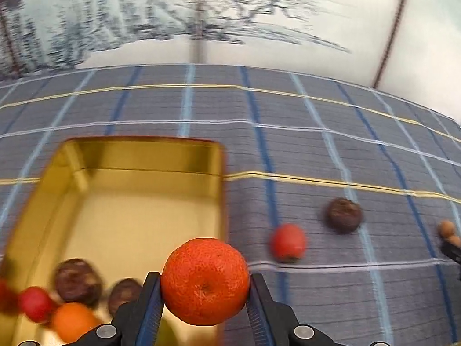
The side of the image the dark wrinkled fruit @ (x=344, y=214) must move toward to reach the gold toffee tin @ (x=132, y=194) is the left.
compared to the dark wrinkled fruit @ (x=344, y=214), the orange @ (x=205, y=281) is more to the left in this shot.
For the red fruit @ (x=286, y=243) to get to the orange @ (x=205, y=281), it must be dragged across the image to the left.
